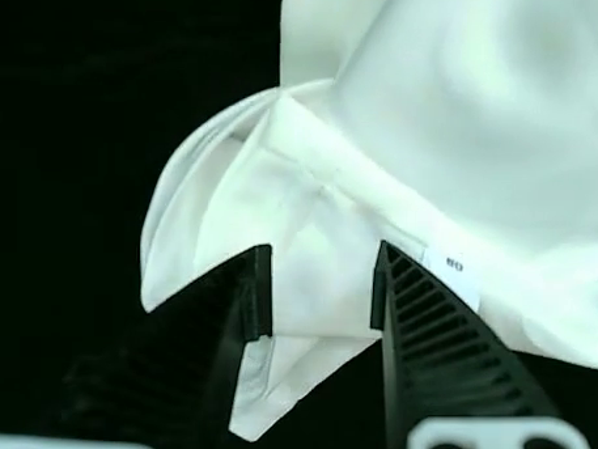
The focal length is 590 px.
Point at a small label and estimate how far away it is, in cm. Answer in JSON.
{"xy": [452, 269], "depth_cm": 15.4}
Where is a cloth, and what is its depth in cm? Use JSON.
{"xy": [552, 134], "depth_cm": 15.1}
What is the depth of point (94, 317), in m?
0.182
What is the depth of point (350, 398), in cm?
19.1
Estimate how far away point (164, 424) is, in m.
0.084
